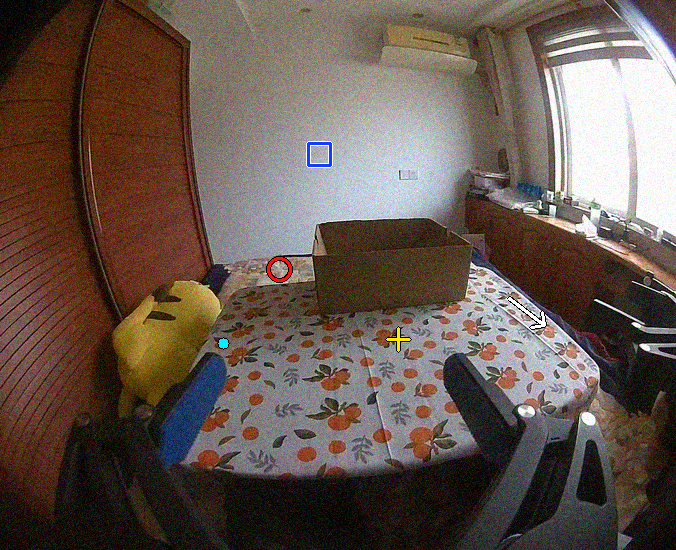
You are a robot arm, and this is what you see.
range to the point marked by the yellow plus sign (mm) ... 414
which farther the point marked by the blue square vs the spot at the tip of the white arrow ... point marked by the blue square
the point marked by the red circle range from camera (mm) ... 1378
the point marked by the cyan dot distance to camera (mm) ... 424
